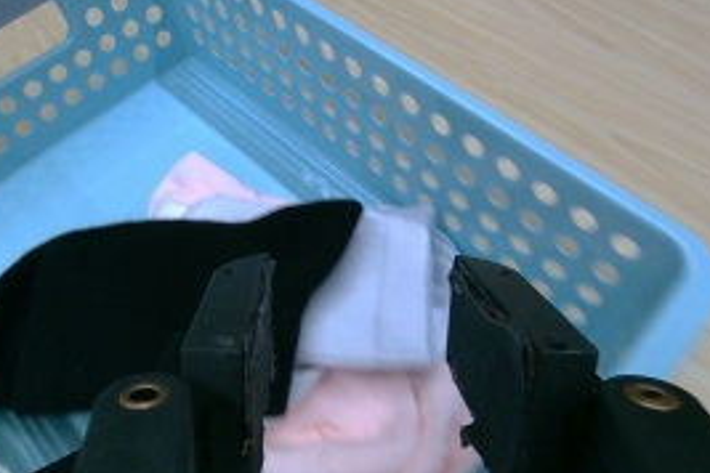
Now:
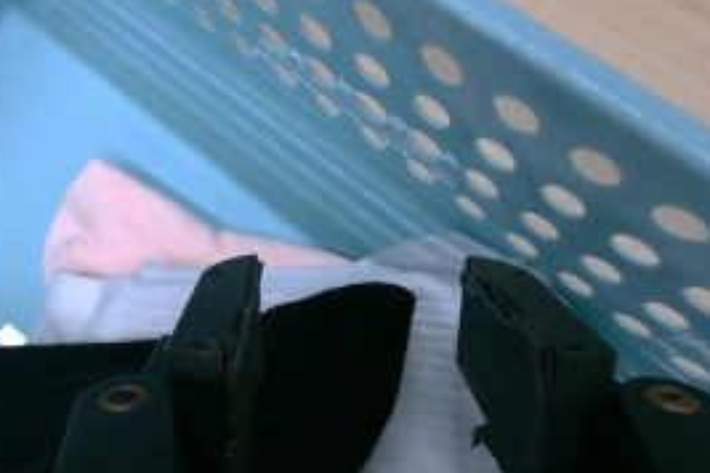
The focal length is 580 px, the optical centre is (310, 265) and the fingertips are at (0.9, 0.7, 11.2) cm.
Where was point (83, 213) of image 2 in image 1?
[180, 178]
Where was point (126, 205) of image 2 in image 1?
[207, 175]
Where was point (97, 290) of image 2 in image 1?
[184, 209]
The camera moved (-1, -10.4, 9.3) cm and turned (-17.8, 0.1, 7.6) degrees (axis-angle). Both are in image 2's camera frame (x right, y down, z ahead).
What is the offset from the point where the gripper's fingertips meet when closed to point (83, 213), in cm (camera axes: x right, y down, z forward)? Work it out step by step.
Match in image 1: (180, 178)
Lens distortion: small
With the camera's turn undone = (180, 178) rotated by (17.8, -0.1, -7.6) degrees = (142, -1)
Parallax in y = -1 - 213 = -214 px
Pixels from centre = -1 - 265 = -266 px
Depth = (focal length * move down - pixels from centre * move ahead) / parallax = (580 * (-10.4) - (-266) * 9.3) / (-214) = (-6032 - (-2473.8)) / (-214) = -3558.2 / (-214) = 16.6 cm
Right of the camera = (x - centre x) * depth / focal length = (83 - 310) * 16.6 / 580 = -6.5 cm
Down from the camera = (y - centre y) * depth / focal length = (213 - 265) * 16.6 / 580 = -1.5 cm
From the fingertips = (right, down, depth) - fingertips = (-6.5, -1.5, 16.6) - (0.9, 0.7, 11.2) = (-7.4, -2.2, 5.4) cm
Between the fingers? no
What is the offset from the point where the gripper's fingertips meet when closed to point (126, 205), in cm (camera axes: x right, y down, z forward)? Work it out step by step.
Match in image 1: (207, 175)
Lens distortion: small
With the camera's turn undone = (207, 175) rotated by (17.8, -0.1, -7.6) degrees = (171, -8)
Parallax in y = -8 - 205 = -213 px
Pixels from centre = -8 - 265 = -273 px
Depth = (focal length * move down - pixels from centre * move ahead) / parallax = (580 * (-10.4) - (-273) * 9.3) / (-213) = (-6032 - (-2538.9)) / (-213) = -3493.1 / (-213) = 16.4 cm
Right of the camera = (x - centre x) * depth / focal length = (126 - 310) * 16.4 / 580 = -5.2 cm
Down from the camera = (y - centre y) * depth / focal length = (205 - 265) * 16.4 / 580 = -1.7 cm
From the fingertips = (right, down, depth) - fingertips = (-5.2, -1.7, 16.4) - (0.9, 0.7, 11.2) = (-6.1, -2.4, 5.2) cm
Between the fingers? no
